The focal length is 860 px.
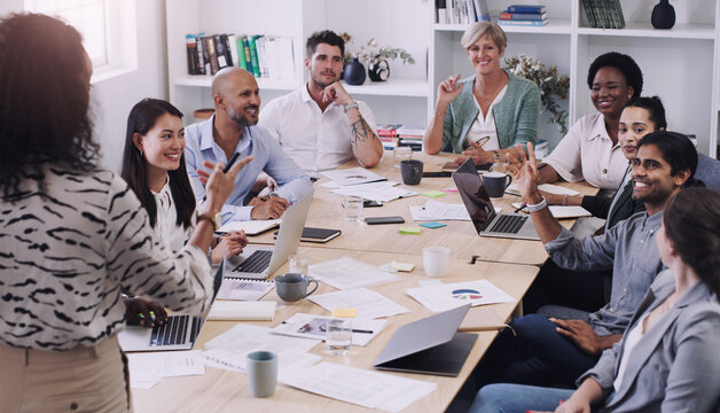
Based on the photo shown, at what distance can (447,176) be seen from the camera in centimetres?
405

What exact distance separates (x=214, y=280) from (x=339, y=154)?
212 centimetres

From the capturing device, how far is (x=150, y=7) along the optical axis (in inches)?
212

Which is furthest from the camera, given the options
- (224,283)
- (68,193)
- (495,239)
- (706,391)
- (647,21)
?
(647,21)

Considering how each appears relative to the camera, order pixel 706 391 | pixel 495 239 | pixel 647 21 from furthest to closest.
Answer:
pixel 647 21 > pixel 495 239 > pixel 706 391

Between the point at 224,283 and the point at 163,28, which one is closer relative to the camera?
the point at 224,283

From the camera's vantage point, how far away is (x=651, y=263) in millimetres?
2432

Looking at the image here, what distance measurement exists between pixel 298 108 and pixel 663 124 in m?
1.82

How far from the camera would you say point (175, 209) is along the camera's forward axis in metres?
2.86

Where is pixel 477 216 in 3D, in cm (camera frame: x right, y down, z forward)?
(44, 4, 319)

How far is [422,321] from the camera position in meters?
2.20

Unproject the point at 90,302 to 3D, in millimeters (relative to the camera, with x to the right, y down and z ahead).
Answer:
(-469, 166, 1490)

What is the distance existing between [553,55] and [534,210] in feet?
8.91

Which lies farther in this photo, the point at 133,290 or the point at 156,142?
the point at 156,142

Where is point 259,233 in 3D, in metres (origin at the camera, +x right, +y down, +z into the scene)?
(-0.37, 0.10, 3.15)

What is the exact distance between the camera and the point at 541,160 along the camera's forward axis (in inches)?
166

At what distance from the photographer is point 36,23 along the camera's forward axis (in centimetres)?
141

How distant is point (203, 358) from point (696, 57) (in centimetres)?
401

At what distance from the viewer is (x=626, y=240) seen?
2.57 m

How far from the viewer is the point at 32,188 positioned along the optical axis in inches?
56.1

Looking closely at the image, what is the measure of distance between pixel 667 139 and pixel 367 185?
1.60 metres

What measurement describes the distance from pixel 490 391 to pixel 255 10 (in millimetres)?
4121

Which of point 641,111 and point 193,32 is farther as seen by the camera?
point 193,32
